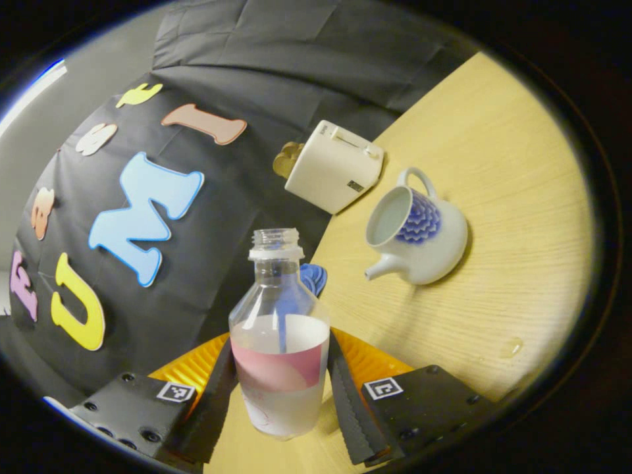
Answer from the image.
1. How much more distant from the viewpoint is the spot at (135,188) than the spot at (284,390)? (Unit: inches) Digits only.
14.0
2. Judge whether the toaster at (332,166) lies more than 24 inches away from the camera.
Nope
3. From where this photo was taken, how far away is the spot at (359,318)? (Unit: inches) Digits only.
9.6
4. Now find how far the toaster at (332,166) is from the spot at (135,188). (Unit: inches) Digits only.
22.4
